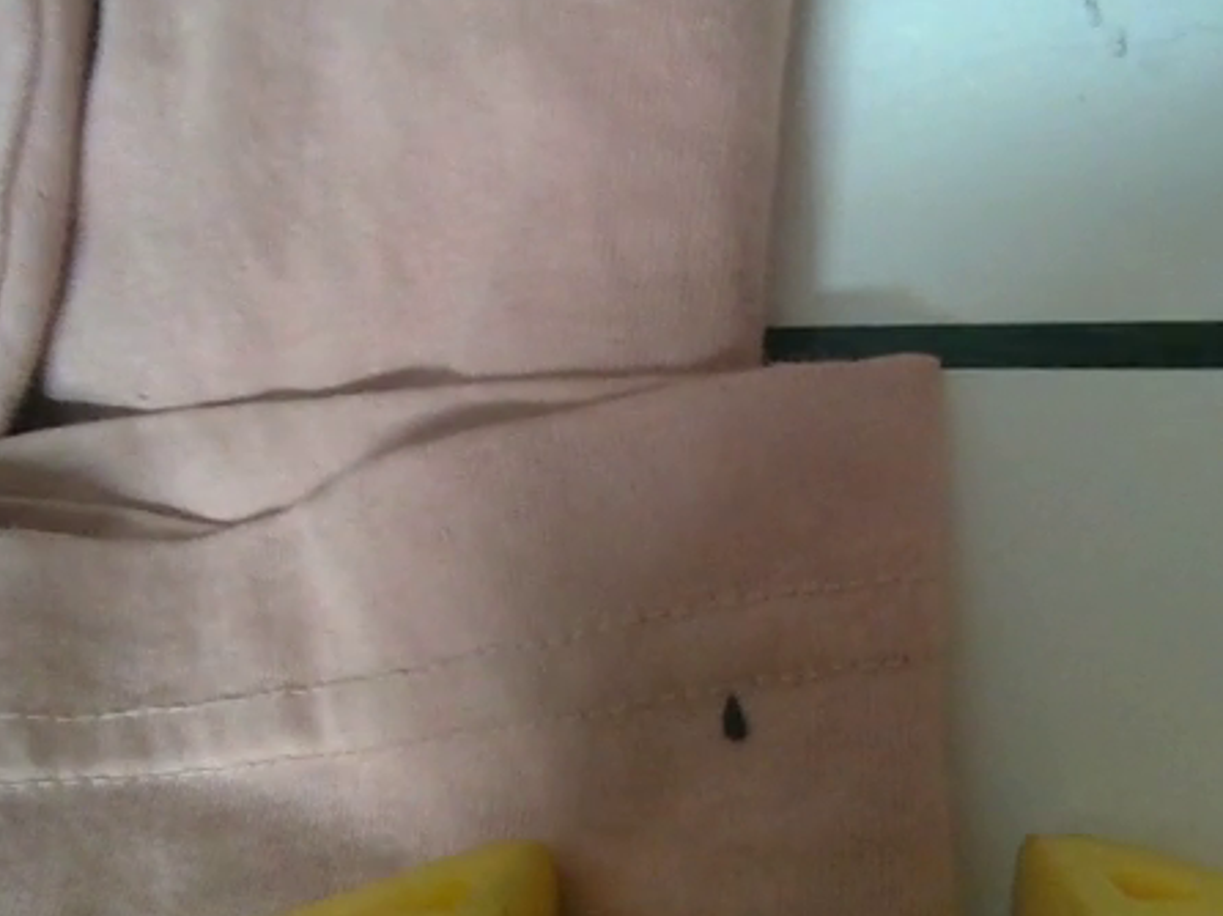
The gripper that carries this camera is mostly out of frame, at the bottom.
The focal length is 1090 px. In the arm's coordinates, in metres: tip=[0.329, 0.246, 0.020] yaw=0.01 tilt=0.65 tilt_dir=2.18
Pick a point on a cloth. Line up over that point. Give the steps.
Cloth: at (393, 558)
Where the gripper would land: (799, 883)
Offset right in the image ≈ -0.041 m
Offset up in the image ≈ 0.030 m
Image right, in the arm's axes = (cos(yaw), sin(yaw)) = (cos(0.01), sin(0.01)) = (1.000, 0.010)
Image up, in the arm's axes = (-sin(yaw), cos(yaw)) = (-0.010, 1.000)
Move = offset right × image right + offset up × image up = -0.041 × (1.000, 0.010) + 0.030 × (-0.010, 1.000) = (-0.041, 0.030) m
New position = tip + move = (0.329, 0.246) + (-0.041, 0.030) = (0.288, 0.276) m
Distance to move = √((-0.041)² + 0.030²) = 0.051 m
Already lined up (within 0.02 m)? 0.051 ≥ 0.02, so no
